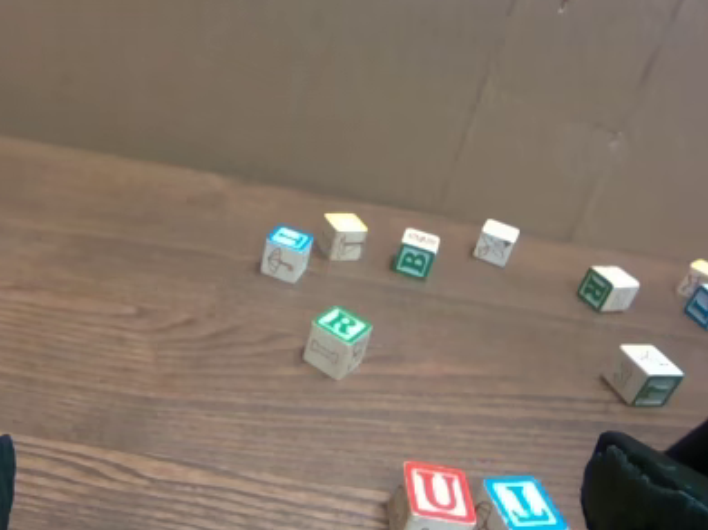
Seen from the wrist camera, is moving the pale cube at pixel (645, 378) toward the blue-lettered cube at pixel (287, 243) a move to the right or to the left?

left

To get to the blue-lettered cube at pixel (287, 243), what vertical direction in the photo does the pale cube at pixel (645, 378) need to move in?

up

